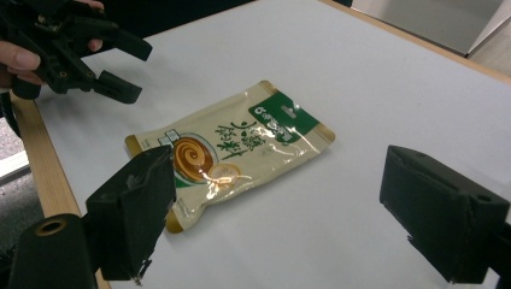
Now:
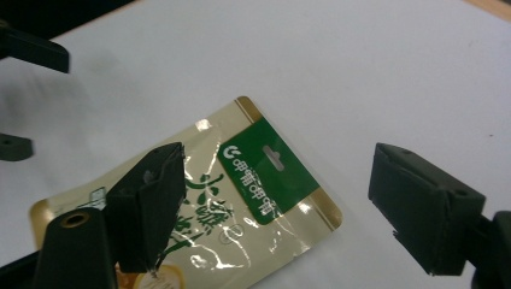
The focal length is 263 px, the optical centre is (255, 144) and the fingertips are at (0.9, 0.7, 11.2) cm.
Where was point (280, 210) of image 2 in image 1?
[295, 137]
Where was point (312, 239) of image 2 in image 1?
[318, 149]
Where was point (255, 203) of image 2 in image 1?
[279, 135]
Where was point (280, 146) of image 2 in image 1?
[292, 105]
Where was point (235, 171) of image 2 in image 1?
[264, 119]
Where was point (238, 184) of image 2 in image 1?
[266, 126]
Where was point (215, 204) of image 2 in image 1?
[253, 136]
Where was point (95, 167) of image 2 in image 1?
[164, 120]
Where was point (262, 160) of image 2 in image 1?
[281, 113]
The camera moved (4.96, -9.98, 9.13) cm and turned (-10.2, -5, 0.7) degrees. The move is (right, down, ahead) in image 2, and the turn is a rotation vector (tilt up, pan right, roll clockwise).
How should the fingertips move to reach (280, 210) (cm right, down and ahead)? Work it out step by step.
Match in image 1: (295, 137)
Lens distortion: small
With the camera's turn undone = (295, 137) rotated by (10.2, 5, -0.7) degrees = (320, 88)
Shift in y = 88 - 210 = -122 px
Pixels from centre = 88 - 144 = -56 px
Depth = (focal length · move down - pixels from centre · move ahead) / shift = (263 · (-9.98) - (-56) · 9.13) / (-122) = (-2624.74 - (-511.28)) / (-122) = -2113.46 / (-122) = 17.3 cm
Right of the camera = (x - centre x) · depth / focal length = (280 - 255) · 17.3 / 263 = 1.6 cm
Down from the camera = (y - centre y) · depth / focal length = (210 - 144) · 17.3 / 263 = 4.3 cm
From the fingertips = (right, down, depth) - fingertips = (1.6, 4.3, 17.3) - (0.9, 0.7, 11.2) = (0.7, 3.6, 6.1) cm
Between the fingers? no
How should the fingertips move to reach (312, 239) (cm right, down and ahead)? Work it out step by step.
Match in image 1: (318, 149)
Lens distortion: small
With the camera's turn undone = (318, 149) rotated by (10.2, 5, -0.7) degrees = (344, 100)
Shift in y = 100 - 239 = -139 px
Pixels from centre = 100 - 144 = -44 px
Depth = (focal length · move down - pixels from centre · move ahead) / shift = (263 · (-9.98) - (-44) · 9.13) / (-139) = (-2624.74 - (-401.72)) / (-139) = -2223.02 / (-139) = 16.0 cm
Right of the camera = (x - centre x) · depth / focal length = (312 - 255) · 16.0 / 263 = 3.5 cm
Down from the camera = (y - centre y) · depth / focal length = (239 - 144) · 16.0 / 263 = 5.8 cm
From the fingertips = (right, down, depth) - fingertips = (3.5, 5.8, 16.0) - (0.9, 0.7, 11.2) = (2.6, 5.1, 4.8) cm
Between the fingers? no
